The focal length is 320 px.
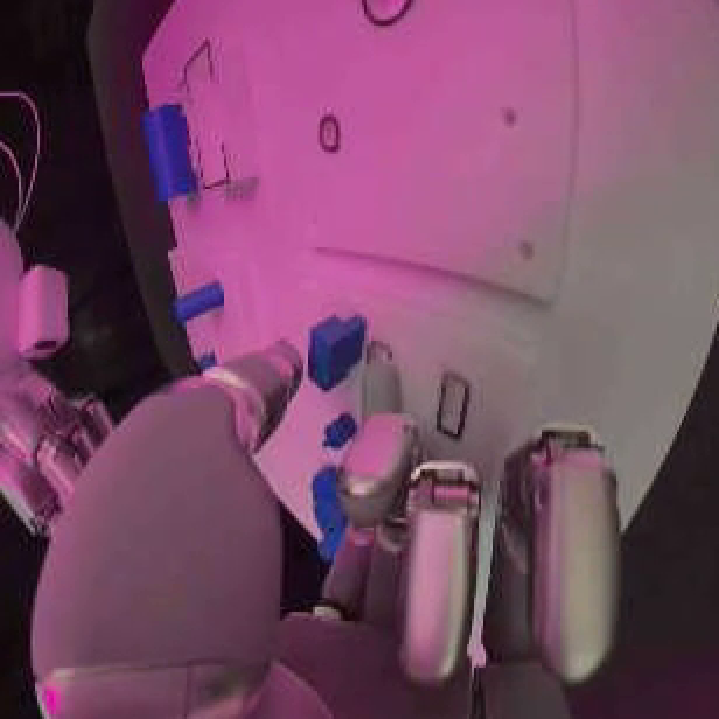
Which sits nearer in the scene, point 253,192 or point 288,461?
point 253,192

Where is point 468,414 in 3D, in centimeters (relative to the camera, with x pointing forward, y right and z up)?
(12.1, 4.3, -1.6)

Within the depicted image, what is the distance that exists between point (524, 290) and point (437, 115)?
0.162ft

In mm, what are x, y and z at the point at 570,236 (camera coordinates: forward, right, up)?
(78, 58, 29)

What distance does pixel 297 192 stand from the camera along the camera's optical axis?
5.72 inches

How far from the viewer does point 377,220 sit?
0.120m

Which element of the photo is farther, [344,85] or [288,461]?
[288,461]

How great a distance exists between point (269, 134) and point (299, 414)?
0.487ft

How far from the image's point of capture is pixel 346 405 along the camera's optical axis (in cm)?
18.6

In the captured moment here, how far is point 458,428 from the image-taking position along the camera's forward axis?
12.6 centimetres

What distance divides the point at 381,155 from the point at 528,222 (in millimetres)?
53

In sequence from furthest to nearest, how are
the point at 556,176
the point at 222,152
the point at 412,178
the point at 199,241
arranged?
the point at 199,241 → the point at 222,152 → the point at 412,178 → the point at 556,176

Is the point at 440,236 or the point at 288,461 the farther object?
the point at 288,461

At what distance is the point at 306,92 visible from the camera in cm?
11.9

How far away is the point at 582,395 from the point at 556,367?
0.011 metres

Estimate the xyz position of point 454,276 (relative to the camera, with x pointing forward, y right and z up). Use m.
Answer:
(0.108, 0.032, 0.023)

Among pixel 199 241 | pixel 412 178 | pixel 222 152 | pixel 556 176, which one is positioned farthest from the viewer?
pixel 199 241

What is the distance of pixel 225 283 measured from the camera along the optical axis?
234 millimetres

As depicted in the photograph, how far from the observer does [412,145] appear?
100 mm

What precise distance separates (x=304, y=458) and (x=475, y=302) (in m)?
0.186

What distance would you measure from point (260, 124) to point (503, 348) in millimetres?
140

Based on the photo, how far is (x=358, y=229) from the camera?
12.8 cm

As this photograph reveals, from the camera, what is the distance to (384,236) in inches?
4.76
